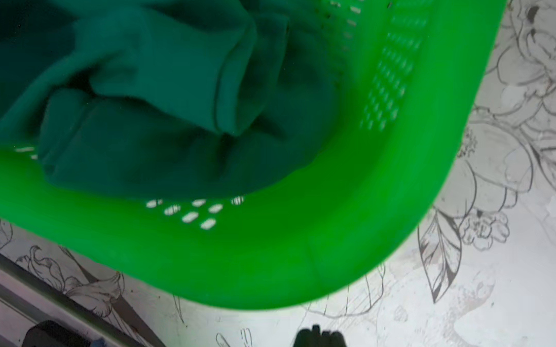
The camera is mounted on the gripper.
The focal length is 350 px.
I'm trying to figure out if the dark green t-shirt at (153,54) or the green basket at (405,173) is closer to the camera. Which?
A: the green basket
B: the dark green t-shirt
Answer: A: the green basket
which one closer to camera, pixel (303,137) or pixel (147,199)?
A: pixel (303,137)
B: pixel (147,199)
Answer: B: pixel (147,199)
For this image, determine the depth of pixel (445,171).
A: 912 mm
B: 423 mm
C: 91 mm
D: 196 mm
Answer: C: 91 mm
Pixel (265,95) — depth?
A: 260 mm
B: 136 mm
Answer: B: 136 mm
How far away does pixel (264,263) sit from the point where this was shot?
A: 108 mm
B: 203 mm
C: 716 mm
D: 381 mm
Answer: A: 108 mm
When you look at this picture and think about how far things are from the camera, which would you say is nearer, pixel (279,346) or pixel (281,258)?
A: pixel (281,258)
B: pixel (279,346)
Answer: A: pixel (281,258)
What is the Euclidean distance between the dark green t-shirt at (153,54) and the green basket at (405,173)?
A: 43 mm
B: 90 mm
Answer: B: 90 mm
